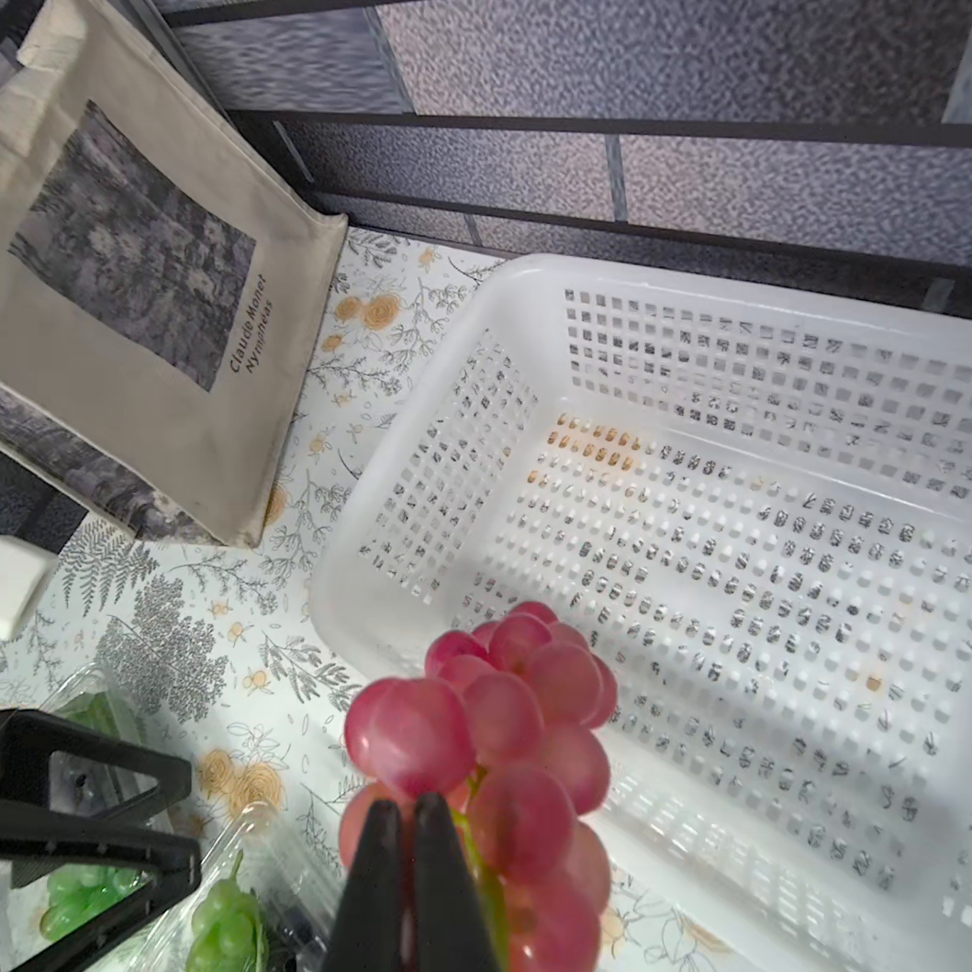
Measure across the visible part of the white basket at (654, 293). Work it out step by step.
Physical span ≈ 27.3 cm
Opposite edges: (747, 962), (856, 301)
Span in the image = √((856 - 747)² + (962 - 301)²) = 670 px
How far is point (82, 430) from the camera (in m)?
0.428
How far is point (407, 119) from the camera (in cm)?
51.7
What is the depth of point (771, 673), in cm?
33.5
